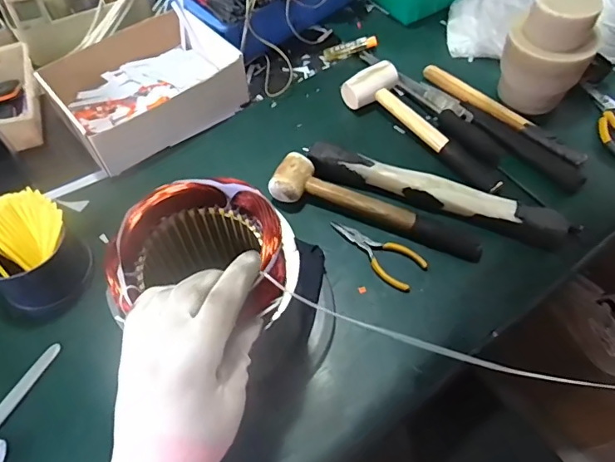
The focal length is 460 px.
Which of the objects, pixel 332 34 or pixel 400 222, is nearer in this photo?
pixel 400 222

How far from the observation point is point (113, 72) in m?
0.70

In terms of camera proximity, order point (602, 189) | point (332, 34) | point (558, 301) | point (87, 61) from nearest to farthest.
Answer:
1. point (602, 189)
2. point (87, 61)
3. point (332, 34)
4. point (558, 301)

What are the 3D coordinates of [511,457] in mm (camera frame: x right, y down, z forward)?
(281, 311, 638)

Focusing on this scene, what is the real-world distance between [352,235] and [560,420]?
920 millimetres

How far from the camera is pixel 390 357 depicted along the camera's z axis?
48.3cm

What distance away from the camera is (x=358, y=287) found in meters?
0.53

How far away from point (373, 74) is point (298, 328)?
38.9 centimetres

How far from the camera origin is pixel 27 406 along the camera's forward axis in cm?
47.2

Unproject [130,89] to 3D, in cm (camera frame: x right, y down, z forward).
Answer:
(-26.2, -20.9, 68.5)

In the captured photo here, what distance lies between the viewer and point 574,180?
591 millimetres

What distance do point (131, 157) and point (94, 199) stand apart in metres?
0.08

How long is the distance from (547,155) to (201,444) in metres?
0.56

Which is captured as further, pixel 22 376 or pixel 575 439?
pixel 575 439

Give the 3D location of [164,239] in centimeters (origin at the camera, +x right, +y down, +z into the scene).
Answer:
(-12.5, 0.8, 40.7)

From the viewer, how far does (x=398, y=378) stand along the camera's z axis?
0.48 metres

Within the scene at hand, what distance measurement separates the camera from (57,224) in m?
0.52

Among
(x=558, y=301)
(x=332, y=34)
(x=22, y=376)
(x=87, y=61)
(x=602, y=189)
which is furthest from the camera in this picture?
(x=558, y=301)

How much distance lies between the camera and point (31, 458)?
1.488ft

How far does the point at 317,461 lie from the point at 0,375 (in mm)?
343

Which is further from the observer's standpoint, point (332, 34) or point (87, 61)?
point (332, 34)

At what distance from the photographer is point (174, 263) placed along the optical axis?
1.340 feet

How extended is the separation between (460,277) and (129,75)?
562 mm
